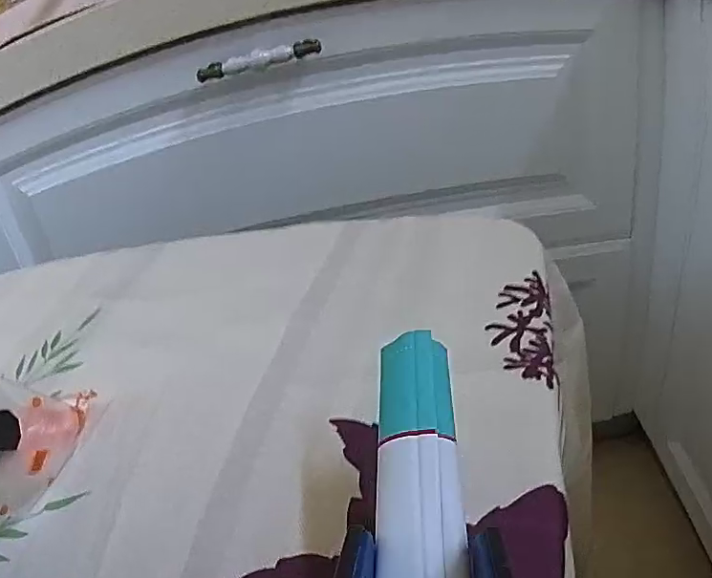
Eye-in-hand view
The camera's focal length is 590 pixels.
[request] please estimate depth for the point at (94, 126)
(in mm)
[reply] 554 millimeters
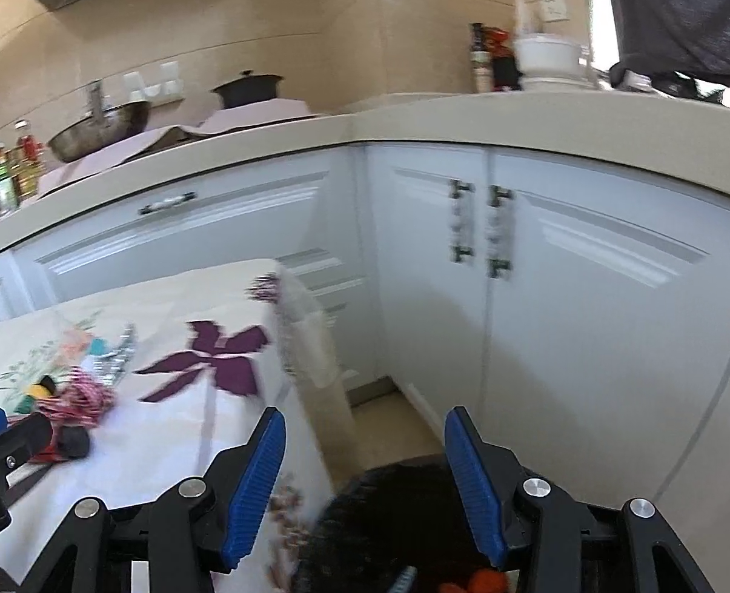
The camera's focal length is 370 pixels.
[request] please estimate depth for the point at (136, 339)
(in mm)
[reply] 311 millimeters
